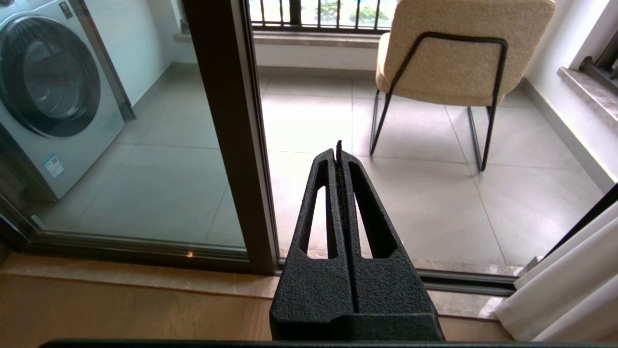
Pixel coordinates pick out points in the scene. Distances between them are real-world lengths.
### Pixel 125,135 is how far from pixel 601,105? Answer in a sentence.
I get 203.3 cm.

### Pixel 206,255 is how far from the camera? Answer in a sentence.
I'd say 113.9 cm.

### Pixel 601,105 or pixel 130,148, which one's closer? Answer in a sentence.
Pretty sure it's pixel 130,148.

